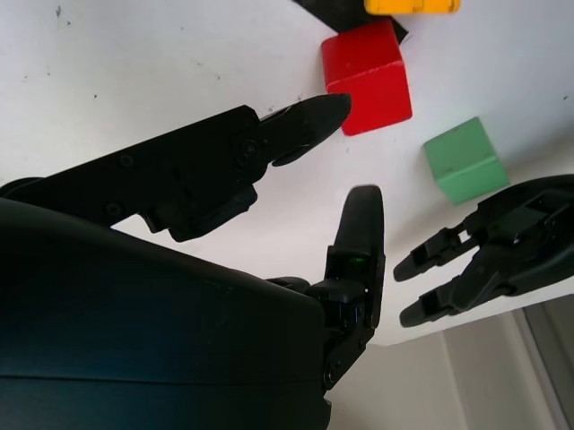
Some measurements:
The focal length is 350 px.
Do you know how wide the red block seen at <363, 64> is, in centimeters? Roughly 4.4 cm.
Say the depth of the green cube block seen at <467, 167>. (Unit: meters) Roughly 0.278 m.
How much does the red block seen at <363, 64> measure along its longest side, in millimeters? Roughly 62 mm.
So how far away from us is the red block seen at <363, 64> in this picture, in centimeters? Roughly 20.0 cm.
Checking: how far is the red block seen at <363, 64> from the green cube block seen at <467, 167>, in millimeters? Roughly 134 mm.
